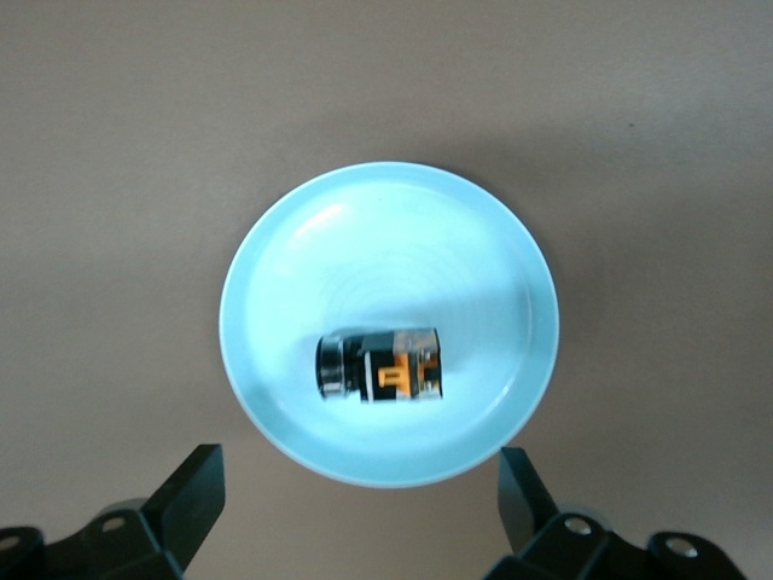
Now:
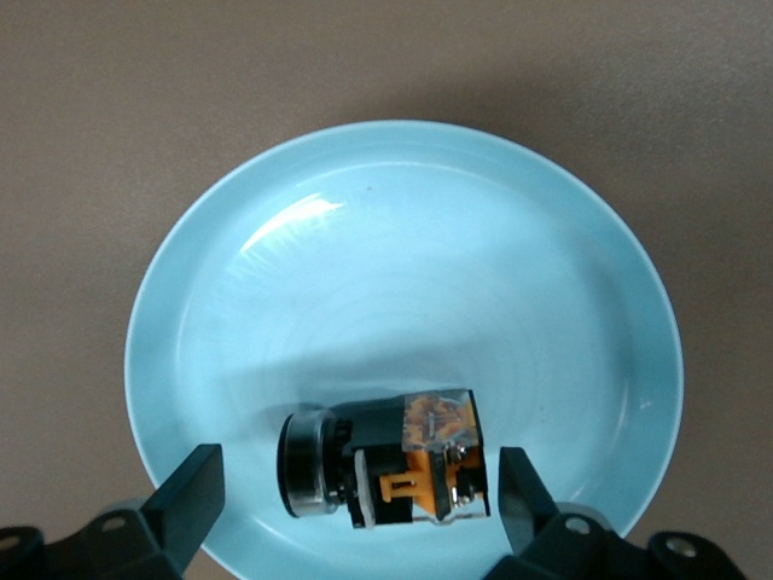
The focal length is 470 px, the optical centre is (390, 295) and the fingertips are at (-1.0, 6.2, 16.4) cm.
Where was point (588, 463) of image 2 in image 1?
[505, 380]
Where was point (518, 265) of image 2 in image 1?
[467, 252]
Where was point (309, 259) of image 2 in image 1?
[338, 241]
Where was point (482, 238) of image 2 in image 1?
[446, 234]
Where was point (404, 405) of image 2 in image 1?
[393, 334]
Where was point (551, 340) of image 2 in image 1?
[485, 300]
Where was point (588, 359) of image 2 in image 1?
[507, 314]
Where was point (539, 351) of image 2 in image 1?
[478, 307]
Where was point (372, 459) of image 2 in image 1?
[374, 358]
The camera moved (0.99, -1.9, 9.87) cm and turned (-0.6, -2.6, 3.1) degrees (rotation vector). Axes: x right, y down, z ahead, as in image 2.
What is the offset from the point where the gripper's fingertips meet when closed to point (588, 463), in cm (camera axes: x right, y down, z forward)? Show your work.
Same point in image 1: (505, 380)
Lens distortion: small
Without the rotation = (505, 380) rotated by (0.6, 2.6, -3.1) degrees = (532, 369)
Shift in y = 369 − 463 = -94 px
Pixels from centre = 369 − 295 = 74 px
Depth = (focal length × move down − pixels from centre × move ahead) ÷ shift = (470 × (-1.9) − 74 × 9.87) ÷ (-94) = (-893 − 730.38) ÷ (-94) = -1623.38 ÷ (-94) = 17.3 cm
Right of the camera = (x − centre x) × depth ÷ focal length = (588 − 390) × 17.3 ÷ 470 = 7.3 cm
Down from the camera = (y − centre y) × depth ÷ focal length = (463 − 295) × 17.3 ÷ 470 = 6.2 cm
Offset = (right, down, depth) − fingertips = (7.3, 6.2, 17.3) − (-1.0, 6.2, 16.4) = (8.3, 0.0, 0.9) cm
Between the fingers? no
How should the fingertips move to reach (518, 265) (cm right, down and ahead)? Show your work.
Same point in image 1: (467, 252)
Lens distortion: small
Without the rotation = (467, 252) rotated by (0.6, 2.6, -3.1) degrees = (487, 242)
Shift in x = 487 − 518 = -31 px
Pixels from centre = 487 − 390 = 97 px
Depth = (focal length × move right − pixels from centre × move ahead) ÷ shift = (470 × 0.99 − 97 × 9.87) ÷ (-31) = (465.3 − 957.39) ÷ (-31) = -492.09 ÷ (-31) = 15.9 cm
Right of the camera = (x − centre x) × depth ÷ focal length = (518 − 390) × 15.9 ÷ 470 = 4.3 cm
Down from the camera = (y − centre y) × depth ÷ focal length = (265 − 295) × 15.9 ÷ 470 = -1.0 cm
Offset = (right, down, depth) − fingertips = (4.3, -1.0, 15.9) − (-1.0, 6.2, 16.4) = (5.3, -7.2, -0.5) cm
Between the fingers? no
